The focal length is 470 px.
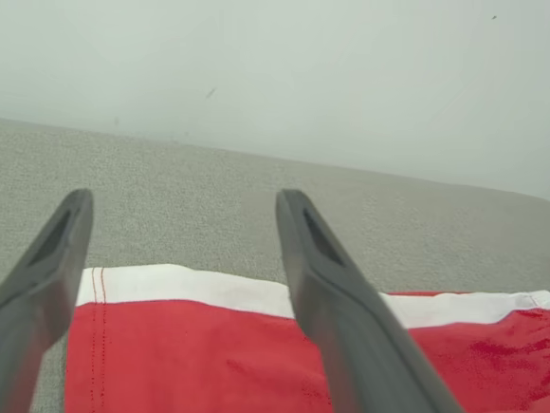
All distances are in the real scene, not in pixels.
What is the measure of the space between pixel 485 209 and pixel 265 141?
0.285m

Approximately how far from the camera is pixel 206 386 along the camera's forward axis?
22.4 centimetres

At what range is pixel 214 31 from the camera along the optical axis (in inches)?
21.99

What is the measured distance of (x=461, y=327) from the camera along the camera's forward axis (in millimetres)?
306

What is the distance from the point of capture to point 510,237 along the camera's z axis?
543mm

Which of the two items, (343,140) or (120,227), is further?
(343,140)

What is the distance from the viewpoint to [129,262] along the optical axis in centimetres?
28.3

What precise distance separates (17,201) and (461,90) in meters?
0.673

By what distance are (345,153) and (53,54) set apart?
454mm

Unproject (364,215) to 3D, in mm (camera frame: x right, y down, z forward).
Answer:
(79, 7, 454)

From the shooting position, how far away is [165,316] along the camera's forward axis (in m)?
0.240

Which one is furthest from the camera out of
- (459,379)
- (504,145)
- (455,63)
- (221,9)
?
(504,145)

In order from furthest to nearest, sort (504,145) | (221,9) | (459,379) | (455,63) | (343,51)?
1. (504,145)
2. (455,63)
3. (343,51)
4. (221,9)
5. (459,379)

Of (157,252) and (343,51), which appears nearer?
(157,252)

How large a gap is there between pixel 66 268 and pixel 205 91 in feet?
1.804

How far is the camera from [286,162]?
504 millimetres

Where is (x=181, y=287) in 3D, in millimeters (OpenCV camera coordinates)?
(-52, 45, 258)

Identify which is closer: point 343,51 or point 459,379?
point 459,379

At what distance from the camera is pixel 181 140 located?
0.635 metres

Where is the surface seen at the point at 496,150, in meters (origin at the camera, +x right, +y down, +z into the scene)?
(0.367, -0.098, 0.862)

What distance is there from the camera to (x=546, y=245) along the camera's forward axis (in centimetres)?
56.3

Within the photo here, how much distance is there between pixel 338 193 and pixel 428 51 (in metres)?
0.336

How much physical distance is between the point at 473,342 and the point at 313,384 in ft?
0.354
